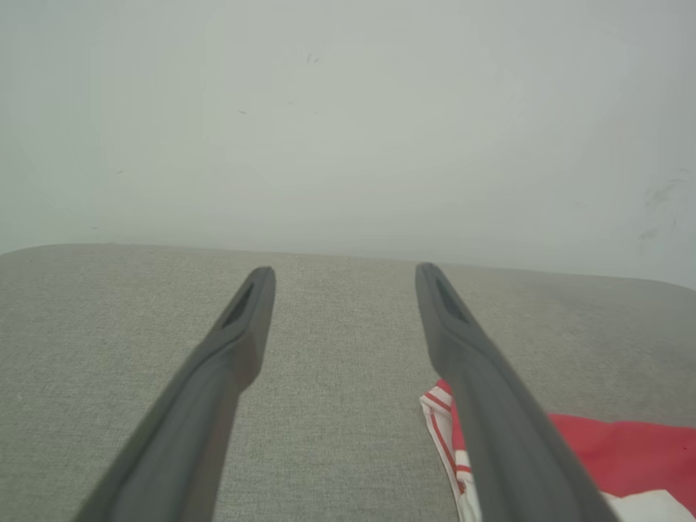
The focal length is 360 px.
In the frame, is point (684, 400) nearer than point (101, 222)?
Yes

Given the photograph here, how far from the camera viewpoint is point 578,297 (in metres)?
0.488

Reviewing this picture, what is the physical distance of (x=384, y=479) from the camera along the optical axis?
0.247 m

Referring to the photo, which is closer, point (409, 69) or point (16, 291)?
point (16, 291)

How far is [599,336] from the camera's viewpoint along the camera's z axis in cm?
40.7

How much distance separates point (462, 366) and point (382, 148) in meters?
0.595

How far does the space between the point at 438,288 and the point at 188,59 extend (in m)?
0.614

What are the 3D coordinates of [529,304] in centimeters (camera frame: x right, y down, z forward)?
(23.4, 5.6, 45.1)

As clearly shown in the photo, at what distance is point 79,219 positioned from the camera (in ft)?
2.201

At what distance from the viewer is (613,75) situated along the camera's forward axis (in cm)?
58.2

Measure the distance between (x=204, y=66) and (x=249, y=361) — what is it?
23.86 inches

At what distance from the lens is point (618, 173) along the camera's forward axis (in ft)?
2.212

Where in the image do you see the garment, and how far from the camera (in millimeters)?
(663, 465), 264 millimeters

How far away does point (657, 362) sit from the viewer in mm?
376

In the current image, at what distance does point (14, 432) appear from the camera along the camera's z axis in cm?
24.9

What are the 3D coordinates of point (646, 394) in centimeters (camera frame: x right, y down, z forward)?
(29.1, 13.1, 33.1)

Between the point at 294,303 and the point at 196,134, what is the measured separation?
0.381 meters

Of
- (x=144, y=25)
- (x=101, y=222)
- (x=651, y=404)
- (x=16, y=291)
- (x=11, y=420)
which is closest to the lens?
(x=11, y=420)
